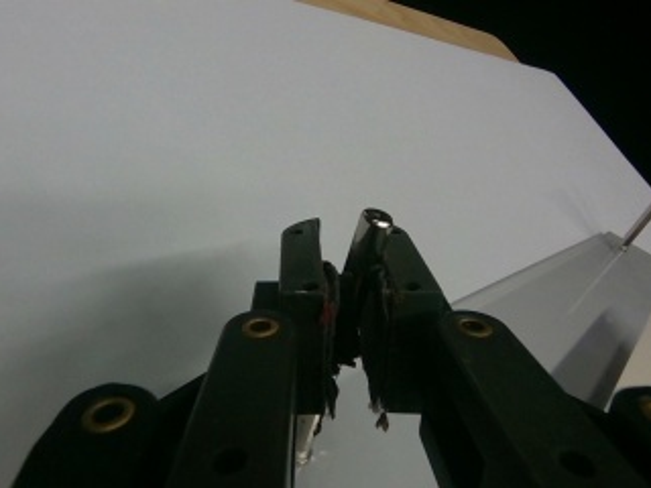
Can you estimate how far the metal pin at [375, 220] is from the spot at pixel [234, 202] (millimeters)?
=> About 70 millimeters apart.
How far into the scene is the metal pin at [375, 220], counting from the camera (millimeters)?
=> 96 millimeters or so.
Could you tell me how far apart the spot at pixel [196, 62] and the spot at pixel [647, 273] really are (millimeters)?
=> Looks like 350 millimeters.
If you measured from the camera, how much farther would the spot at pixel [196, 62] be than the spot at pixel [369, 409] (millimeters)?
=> Depth difference is 48 millimeters.
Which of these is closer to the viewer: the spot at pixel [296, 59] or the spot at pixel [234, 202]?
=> The spot at pixel [234, 202].
